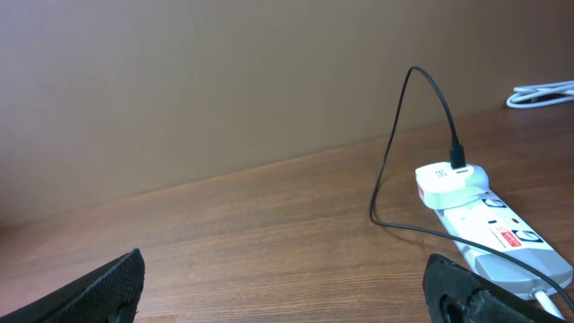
What distance separates point (408,213) from the camera?
(a) 102.5 cm (b) 37.5 cm (c) 169.5 cm (d) 62.0 cm
(b)
What distance separates point (111,107) from the camera?
(a) 64.7 cm (b) 132.2 cm
(a)
What distance separates point (539,133) from the camera?
(a) 82.8 cm (b) 43.8 cm
(b)
What distance separates point (56,112) from the camera?
(a) 33.9 cm (b) 67.0 cm (c) 8.7 cm (d) 17.1 cm
(b)
